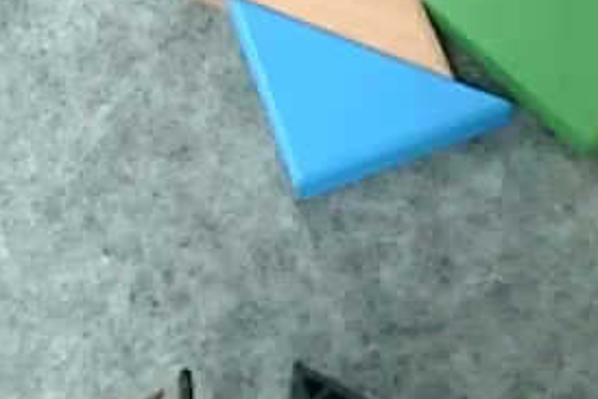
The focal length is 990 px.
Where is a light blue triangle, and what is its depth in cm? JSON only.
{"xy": [359, 112], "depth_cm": 14.7}
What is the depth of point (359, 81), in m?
0.15
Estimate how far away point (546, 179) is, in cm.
14.7
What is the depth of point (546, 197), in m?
0.15
